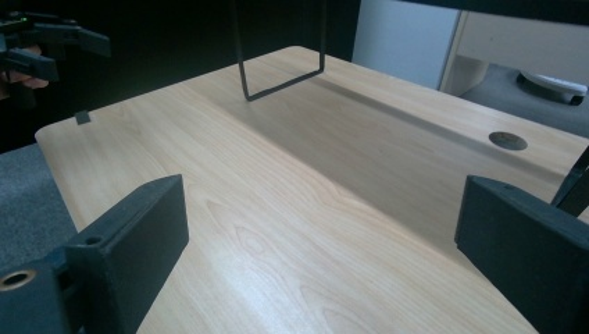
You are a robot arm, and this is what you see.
the spot at pixel (343, 277) observed depth ... 0.328 m.
the spot at pixel (227, 219) observed depth ... 0.402 m.
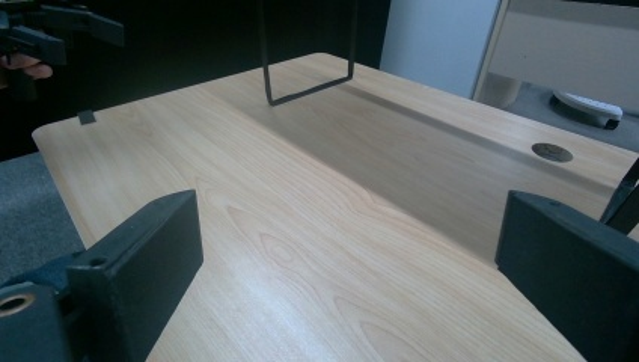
the spot at pixel (317, 112) observed depth ... 0.657 m.
the spot at pixel (17, 94) observed depth ... 0.439 m.
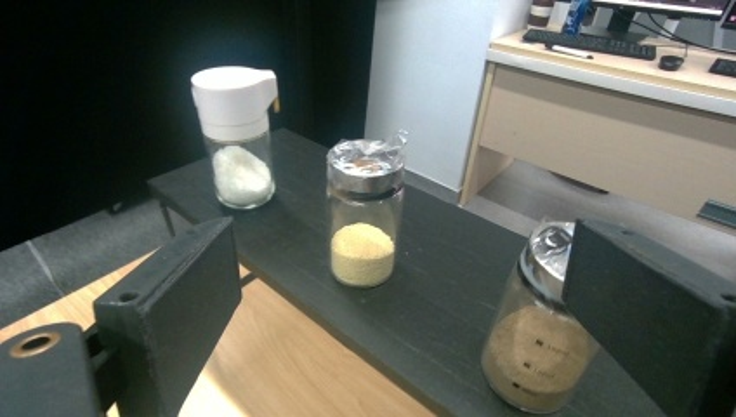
the spot at pixel (580, 185) observed depth ... 2.127 m.
the spot at pixel (500, 282) observed depth ... 0.315 m.
